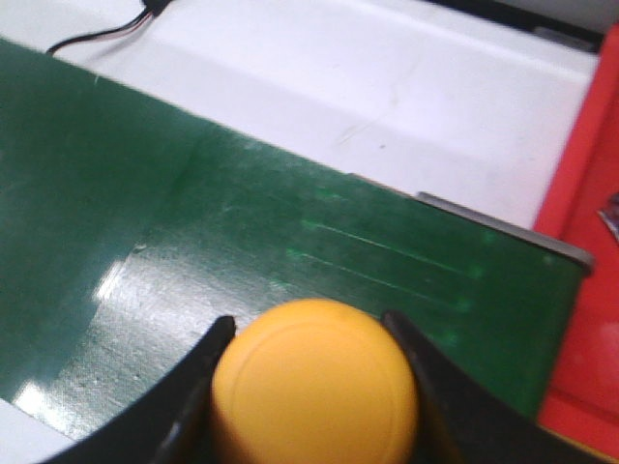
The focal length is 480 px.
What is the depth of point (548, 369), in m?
0.185
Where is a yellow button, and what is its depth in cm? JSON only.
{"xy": [314, 384], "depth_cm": 8.3}
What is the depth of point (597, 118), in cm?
26.2
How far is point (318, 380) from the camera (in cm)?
8.4
